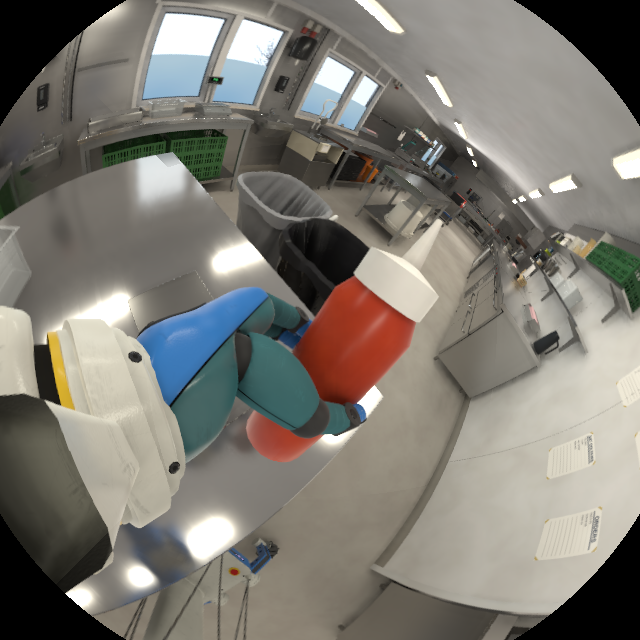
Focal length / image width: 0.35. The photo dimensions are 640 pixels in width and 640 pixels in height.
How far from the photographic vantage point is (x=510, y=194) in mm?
5414

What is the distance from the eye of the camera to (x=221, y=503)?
0.824 feet

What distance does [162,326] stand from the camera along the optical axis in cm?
6.1

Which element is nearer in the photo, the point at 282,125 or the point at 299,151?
the point at 282,125

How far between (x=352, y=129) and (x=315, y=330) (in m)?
4.72

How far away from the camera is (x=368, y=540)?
3.016 ft

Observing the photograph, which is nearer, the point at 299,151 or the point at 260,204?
the point at 260,204

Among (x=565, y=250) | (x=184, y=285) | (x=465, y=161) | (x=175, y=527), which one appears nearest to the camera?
(x=175, y=527)

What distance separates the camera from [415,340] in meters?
2.06

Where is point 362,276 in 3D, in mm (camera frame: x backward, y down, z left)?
(-123, -24, -24)

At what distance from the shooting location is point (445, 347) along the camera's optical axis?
1.86m

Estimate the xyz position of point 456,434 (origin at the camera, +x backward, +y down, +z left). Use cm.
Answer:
(-156.1, 101.3, -120.7)

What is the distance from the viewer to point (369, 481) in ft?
3.84

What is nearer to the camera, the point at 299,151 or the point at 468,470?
the point at 468,470

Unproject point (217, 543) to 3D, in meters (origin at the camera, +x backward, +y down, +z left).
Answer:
(-0.204, 0.357, 0.164)

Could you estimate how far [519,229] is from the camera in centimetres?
679.8

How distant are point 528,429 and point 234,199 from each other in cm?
334.7

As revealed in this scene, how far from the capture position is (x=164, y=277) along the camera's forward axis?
0.42 meters

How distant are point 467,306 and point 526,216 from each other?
853.2 cm

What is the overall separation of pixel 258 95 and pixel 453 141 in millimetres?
7505

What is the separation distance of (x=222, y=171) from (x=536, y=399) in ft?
12.09

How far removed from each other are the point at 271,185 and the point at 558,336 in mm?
2345

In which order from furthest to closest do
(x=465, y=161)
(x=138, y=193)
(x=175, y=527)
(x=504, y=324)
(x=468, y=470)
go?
(x=465, y=161)
(x=504, y=324)
(x=468, y=470)
(x=138, y=193)
(x=175, y=527)
